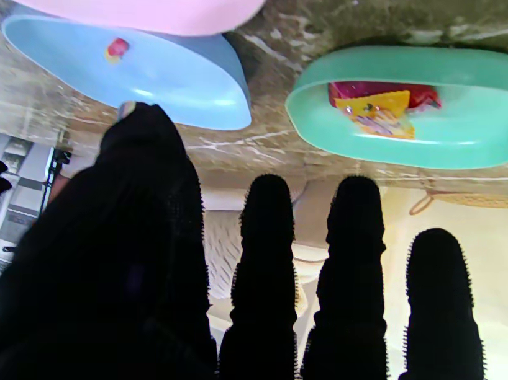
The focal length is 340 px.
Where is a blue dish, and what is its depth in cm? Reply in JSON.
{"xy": [179, 73], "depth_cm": 22.1}
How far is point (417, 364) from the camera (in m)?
0.10
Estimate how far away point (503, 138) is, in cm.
20.1
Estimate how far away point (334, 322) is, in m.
0.11
